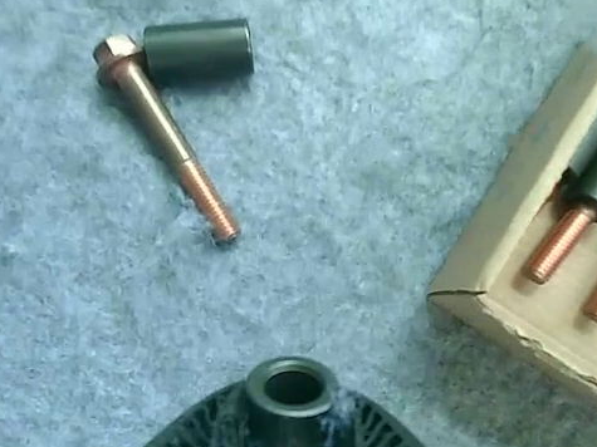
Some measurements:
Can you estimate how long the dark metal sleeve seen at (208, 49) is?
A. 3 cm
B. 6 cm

A.

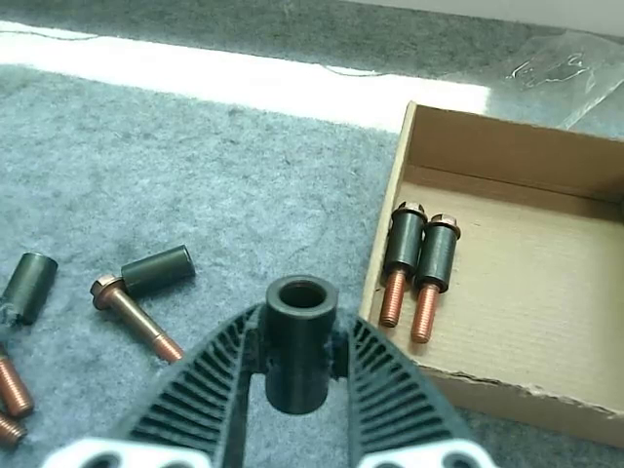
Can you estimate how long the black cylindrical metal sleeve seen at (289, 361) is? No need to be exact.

4 cm

